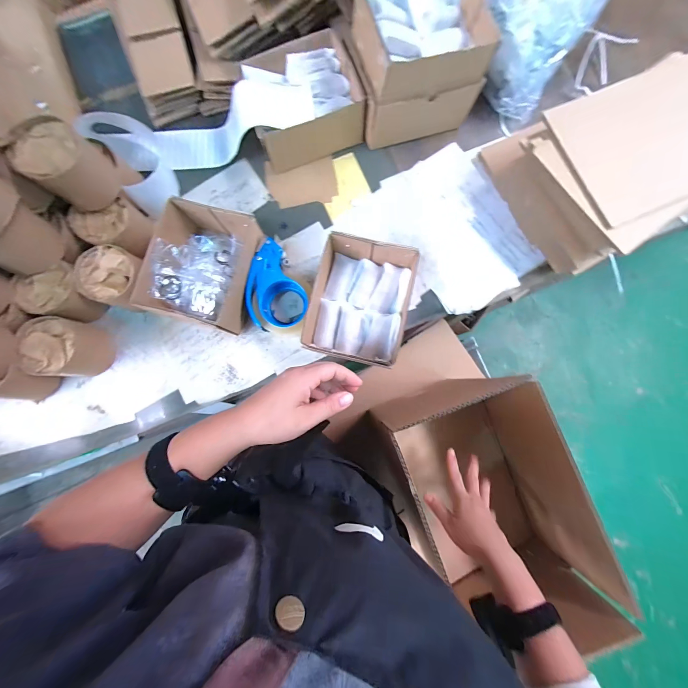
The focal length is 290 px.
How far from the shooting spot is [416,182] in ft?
1.811

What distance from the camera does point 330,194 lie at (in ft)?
1.825

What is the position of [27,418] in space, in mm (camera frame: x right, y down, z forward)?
(-563, 133, 517)

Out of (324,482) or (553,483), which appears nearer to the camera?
(324,482)

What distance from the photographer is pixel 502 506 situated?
1.898ft

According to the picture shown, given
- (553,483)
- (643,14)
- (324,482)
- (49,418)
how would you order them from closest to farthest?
(324,482), (553,483), (49,418), (643,14)

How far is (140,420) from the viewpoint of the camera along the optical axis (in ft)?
1.642

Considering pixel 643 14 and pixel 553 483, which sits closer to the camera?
pixel 553 483

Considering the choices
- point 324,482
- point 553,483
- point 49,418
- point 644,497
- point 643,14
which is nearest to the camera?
point 324,482

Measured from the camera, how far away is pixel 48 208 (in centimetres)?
47.0

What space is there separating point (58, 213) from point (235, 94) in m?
0.353

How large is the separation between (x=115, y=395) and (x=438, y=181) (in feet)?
2.332

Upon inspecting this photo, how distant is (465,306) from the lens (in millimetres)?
517

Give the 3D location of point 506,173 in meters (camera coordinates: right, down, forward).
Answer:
(0.290, -0.303, 0.517)

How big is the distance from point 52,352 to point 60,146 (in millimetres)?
295

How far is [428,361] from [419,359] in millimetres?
23

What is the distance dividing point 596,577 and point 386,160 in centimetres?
76.0

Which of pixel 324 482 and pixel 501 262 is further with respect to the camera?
pixel 501 262

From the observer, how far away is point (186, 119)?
1.865 feet

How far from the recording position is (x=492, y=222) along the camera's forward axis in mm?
547

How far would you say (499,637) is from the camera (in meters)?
0.351

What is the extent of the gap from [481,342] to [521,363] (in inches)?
6.79

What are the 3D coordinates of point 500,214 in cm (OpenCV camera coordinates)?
(29.7, -24.5, 54.9)
